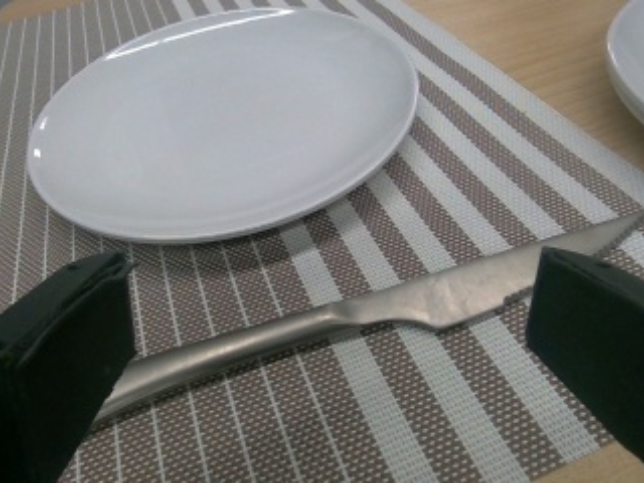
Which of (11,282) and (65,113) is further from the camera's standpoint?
(65,113)

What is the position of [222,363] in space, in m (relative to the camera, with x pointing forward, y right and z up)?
(0.147, -0.034, -0.042)

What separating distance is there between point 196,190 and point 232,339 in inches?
3.07

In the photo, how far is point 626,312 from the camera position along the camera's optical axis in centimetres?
7.3

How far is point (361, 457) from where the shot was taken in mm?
128

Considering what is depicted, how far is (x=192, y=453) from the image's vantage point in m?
0.130

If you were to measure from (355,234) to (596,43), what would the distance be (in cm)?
19.7

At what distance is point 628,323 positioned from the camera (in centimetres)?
7.3

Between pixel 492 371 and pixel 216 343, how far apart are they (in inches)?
3.61

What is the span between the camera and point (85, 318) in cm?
7.2

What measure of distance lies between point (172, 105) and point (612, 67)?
218 millimetres

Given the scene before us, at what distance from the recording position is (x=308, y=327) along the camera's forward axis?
15.5 centimetres

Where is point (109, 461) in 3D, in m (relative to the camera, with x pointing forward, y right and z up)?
(0.129, -0.066, -0.068)

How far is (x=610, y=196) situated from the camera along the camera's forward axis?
7.32 inches

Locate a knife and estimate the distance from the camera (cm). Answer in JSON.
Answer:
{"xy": [381, 310], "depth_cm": 15.6}

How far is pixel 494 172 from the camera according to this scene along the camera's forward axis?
19.9 cm

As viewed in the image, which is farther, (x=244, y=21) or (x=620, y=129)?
(x=244, y=21)
